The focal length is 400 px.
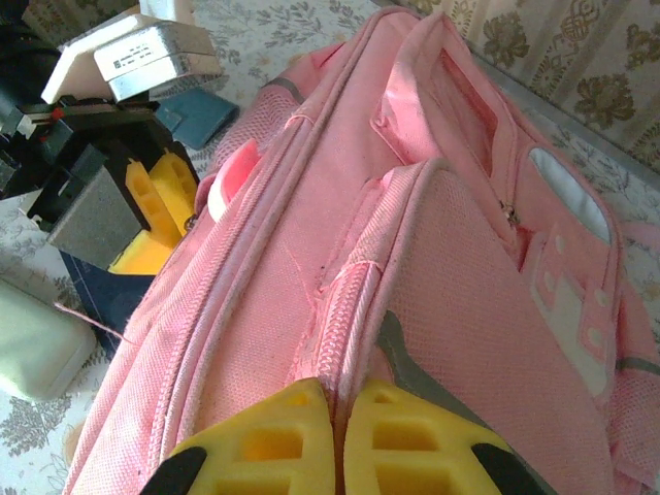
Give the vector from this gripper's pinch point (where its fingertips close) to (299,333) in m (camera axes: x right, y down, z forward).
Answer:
(-0.011, -0.009, 0.029)

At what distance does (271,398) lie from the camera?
0.266ft

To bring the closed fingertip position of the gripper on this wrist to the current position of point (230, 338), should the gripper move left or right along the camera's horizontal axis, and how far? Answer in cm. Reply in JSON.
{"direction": "left", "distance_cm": 3.1}

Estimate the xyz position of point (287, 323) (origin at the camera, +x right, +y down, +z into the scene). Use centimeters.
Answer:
(-1.4, 2.3, 12.3)

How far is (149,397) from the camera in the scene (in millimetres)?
108

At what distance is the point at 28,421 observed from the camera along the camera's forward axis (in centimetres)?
35.8

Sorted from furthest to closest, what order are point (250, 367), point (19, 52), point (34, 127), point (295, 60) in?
point (295, 60) → point (19, 52) → point (34, 127) → point (250, 367)

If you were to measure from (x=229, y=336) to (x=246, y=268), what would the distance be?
0.074 ft

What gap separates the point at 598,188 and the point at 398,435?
46.6cm

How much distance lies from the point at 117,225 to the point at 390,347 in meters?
0.155

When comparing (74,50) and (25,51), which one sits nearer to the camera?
(74,50)

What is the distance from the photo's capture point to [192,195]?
243mm

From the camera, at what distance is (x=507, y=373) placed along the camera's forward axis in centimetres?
15.9

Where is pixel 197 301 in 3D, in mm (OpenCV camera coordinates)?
(-40, 16, 118)

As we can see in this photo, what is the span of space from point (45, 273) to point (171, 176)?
284 mm

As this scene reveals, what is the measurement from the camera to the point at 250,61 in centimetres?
53.8

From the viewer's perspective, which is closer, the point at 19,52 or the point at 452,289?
the point at 452,289

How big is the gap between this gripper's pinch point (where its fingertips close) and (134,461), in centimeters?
5.7

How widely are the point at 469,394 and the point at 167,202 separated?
0.193 metres

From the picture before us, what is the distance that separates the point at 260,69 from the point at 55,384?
42.5cm

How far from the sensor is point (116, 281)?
0.401 m

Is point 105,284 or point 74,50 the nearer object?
point 74,50

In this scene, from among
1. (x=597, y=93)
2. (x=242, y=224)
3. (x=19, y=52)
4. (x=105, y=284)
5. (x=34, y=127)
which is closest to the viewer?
(x=242, y=224)

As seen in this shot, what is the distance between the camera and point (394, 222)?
11.9 cm

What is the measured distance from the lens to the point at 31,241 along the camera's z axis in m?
0.435

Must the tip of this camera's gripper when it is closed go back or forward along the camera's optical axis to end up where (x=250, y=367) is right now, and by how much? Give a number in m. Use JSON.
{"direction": "forward", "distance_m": 0.021}

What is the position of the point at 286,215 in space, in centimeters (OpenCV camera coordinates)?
(-1.7, -1.2, 14.5)
